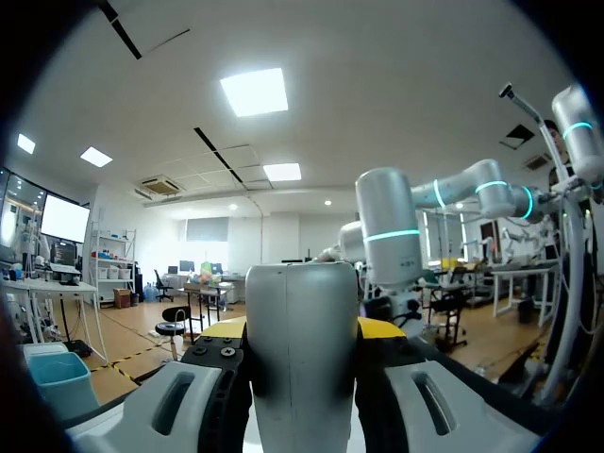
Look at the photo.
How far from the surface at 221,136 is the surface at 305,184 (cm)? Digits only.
208.9
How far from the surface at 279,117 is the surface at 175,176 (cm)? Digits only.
243.3
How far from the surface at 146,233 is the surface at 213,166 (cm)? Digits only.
303.7
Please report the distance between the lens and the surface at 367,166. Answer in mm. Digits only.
3187
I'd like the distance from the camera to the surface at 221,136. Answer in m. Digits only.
2.209
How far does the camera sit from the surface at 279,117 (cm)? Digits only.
200.3
